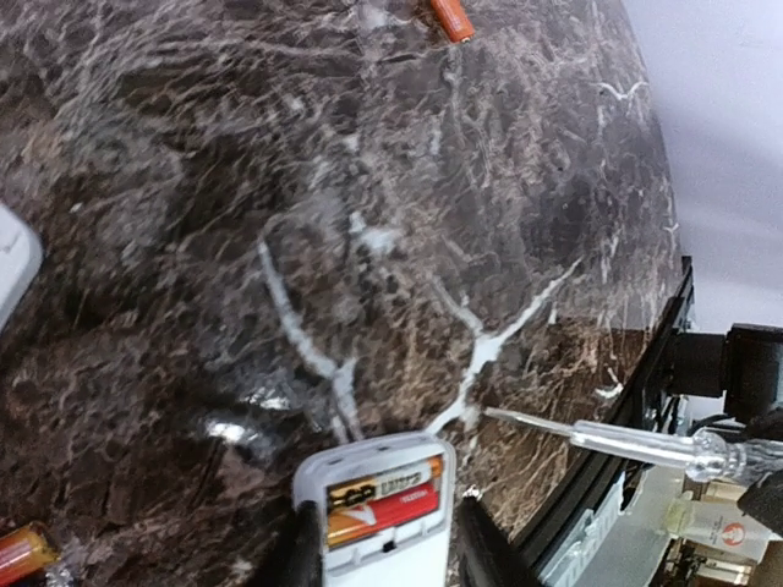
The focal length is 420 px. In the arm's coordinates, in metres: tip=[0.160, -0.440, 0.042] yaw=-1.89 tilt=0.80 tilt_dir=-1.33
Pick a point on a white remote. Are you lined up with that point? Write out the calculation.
White remote: at (20, 245)
Where the gripper would land if lowered vertically: (349, 493)
Gap right in the image ≈ -0.073 m
Gap up in the image ≈ 0.064 m
Image right, in the arm's axes = (cos(yaw), sin(yaw)) = (cos(-1.89), sin(-1.89)) = (-0.314, -0.949)
Image up, in the arm's axes = (-sin(yaw), cos(yaw)) = (0.949, -0.314)
Move = gap right · image right + gap up · image up = -0.073 · (-0.314, -0.949) + 0.064 · (0.949, -0.314) = (0.084, 0.049) m
Goal = tip + move = (0.160, -0.440) + (0.084, 0.049) = (0.244, -0.391) m
Length of the move = √(0.084² + 0.049²) = 0.097 m
Lined up (within 0.02 m)? 0.097 ≥ 0.02, so no
